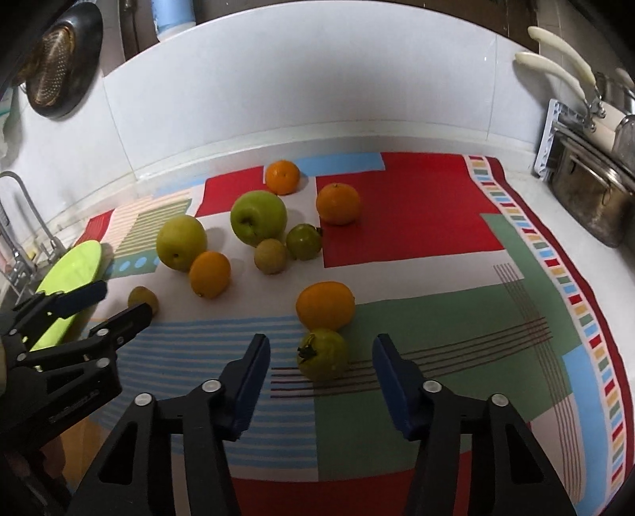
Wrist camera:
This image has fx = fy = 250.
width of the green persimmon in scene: 2.7 centimeters.
